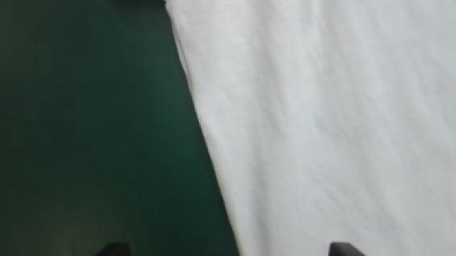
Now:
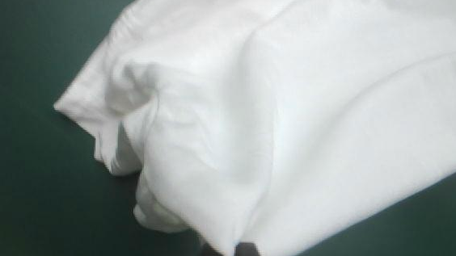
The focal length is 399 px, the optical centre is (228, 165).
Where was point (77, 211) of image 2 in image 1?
[124, 135]
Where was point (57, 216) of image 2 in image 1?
[97, 138]
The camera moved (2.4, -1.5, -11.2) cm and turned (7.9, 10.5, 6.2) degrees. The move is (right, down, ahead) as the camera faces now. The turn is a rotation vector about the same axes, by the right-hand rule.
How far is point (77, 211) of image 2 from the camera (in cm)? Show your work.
Same point in image 1: (124, 135)
Lens distortion: small
Corrected for the turn = (124, 135) rotated by (-7.9, -10.5, -6.2) degrees = (41, 206)
Shift in x = 41 − 77 = -36 px
Pixels from centre = 41 − 228 = -187 px
Depth = (focal length × move right − pixels from centre × move ahead) ÷ shift = (399 × 2.4 − (-187) × (-11.2)) ÷ (-36) = (957.6 − 2094.4) ÷ (-36) = -1136.8 ÷ (-36) = 31.6 cm
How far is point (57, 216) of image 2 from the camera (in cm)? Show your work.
Same point in image 1: (97, 138)
Lens distortion: small
Corrected for the turn = (97, 138) rotated by (-7.9, -10.5, -6.2) degrees = (10, 213)
Shift in x = 10 − 57 = -47 px
Pixels from centre = 10 − 228 = -218 px
Depth = (focal length × move right − pixels from centre × move ahead) ÷ shift = (399 × 2.4 − (-218) × (-11.2)) ÷ (-47) = (957.6 − 2441.6) ÷ (-47) = -1484 ÷ (-47) = 31.6 cm
